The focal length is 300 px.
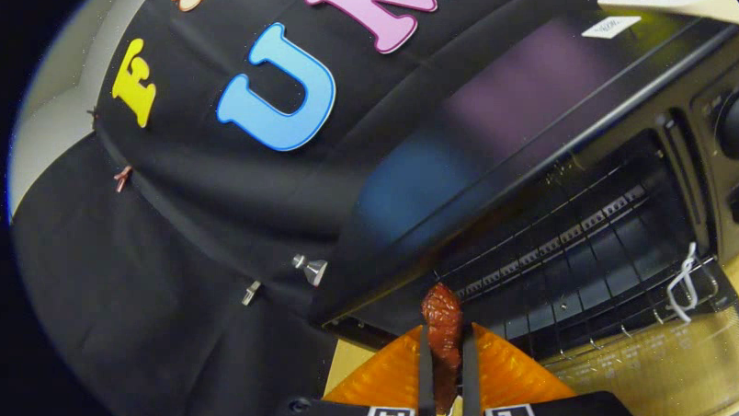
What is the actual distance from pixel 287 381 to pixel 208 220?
0.70m

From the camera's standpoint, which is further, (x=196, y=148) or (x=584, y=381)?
(x=196, y=148)

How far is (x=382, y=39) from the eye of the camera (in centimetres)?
58.1

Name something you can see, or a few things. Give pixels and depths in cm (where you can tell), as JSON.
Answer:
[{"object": "toaster oven", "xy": [582, 167], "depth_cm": 9.8}, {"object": "reddish food", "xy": [441, 322], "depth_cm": 12.1}, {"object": "wire rack", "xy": [582, 249]}]

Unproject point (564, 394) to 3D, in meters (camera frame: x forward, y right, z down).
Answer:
(0.063, 0.057, 0.071)

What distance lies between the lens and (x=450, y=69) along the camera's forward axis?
58.7cm

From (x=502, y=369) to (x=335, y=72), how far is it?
28.54 inches

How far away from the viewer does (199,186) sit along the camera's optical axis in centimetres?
93.6

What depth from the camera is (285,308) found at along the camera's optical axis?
102.2cm

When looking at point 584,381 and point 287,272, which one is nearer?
point 584,381

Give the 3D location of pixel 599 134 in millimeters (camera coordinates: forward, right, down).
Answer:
(89, 87, -34)

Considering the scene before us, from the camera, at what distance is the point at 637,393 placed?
4.33 inches

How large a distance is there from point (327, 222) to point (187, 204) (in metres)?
0.59

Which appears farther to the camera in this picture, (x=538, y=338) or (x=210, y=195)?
(x=210, y=195)

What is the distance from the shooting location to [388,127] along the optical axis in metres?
0.70

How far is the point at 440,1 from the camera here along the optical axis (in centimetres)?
49.6

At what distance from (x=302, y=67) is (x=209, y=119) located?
362 mm

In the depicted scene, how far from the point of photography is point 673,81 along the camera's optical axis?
6.0cm
